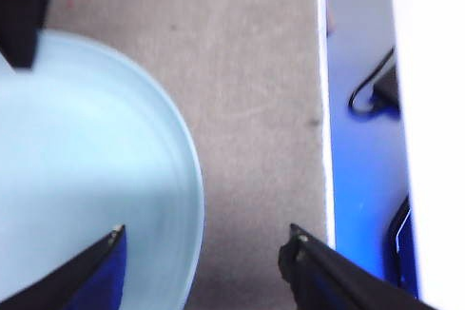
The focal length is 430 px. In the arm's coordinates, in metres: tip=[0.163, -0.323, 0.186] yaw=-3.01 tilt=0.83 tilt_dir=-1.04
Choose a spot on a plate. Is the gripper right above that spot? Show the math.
Plate: at (19, 209)
Spot straight below the gripper: (313, 288)
Offset right in the picture ≈ -0.115 m
Offset up in the picture ≈ 0.030 m
Picture right, in the arm's axes = (cos(yaw), sin(yaw)) = (cos(-3.01), sin(-3.01)) = (-0.991, -0.131)
Picture up, in the arm's axes = (-sin(yaw), cos(yaw)) = (0.131, -0.991)
Move = offset right * picture right + offset up * picture up = -0.115 * (-0.991, -0.131) + 0.030 * (0.131, -0.991) = (0.118, -0.015) m
New position = tip + move = (0.163, -0.323) + (0.118, -0.015) = (0.281, -0.338) m
Distance to move = sqrt(0.118^2 + (-0.015)^2) = 0.119 m
Lined up (within 0.02 m)? 0.119 >= 0.02, so no
